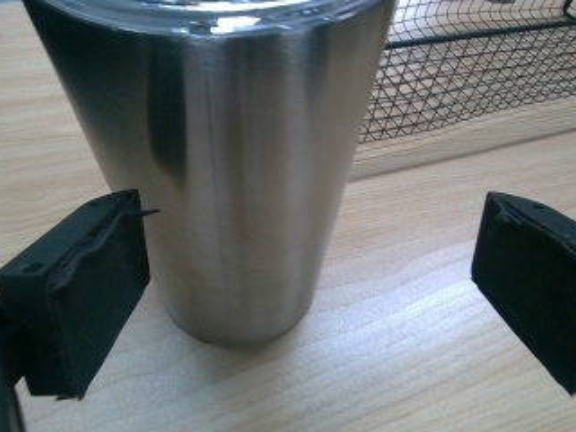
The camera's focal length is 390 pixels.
### The tumbler at (220, 162) is it farther from camera than pixel (152, 326)? Write 1 for yes and 0 for no.
0

### What is the depth value of pixel (413, 103) (inches)? Roughly is fine.
13 inches

### how far behind pixel (398, 245), depth-wise, is pixel (458, 152) (inches)? Roughly is fine.
2 inches

### So how far away from us is pixel (220, 195) in this picture (inches)? Roughly is fine.
4 inches

### Tell me if pixel (107, 229) is beyond 1.9 inches from the camera. Write 1 for yes and 0 for no.
1

